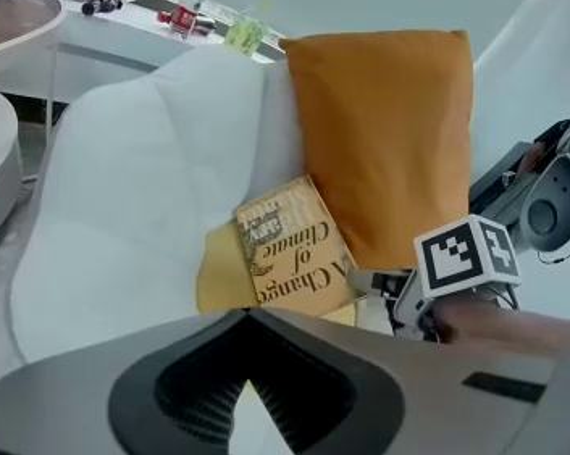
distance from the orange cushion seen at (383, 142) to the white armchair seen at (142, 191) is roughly 37 centimeters
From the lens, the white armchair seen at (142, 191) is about 25 centimeters away.
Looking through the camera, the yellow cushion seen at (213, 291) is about 36 centimeters away.
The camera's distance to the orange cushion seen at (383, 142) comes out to 39 centimeters.
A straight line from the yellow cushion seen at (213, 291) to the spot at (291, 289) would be 12 centimeters long.
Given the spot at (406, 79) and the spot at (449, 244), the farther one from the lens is the spot at (406, 79).
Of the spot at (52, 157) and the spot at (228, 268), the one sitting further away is the spot at (228, 268).
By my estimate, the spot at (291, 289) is 38 centimeters from the camera.
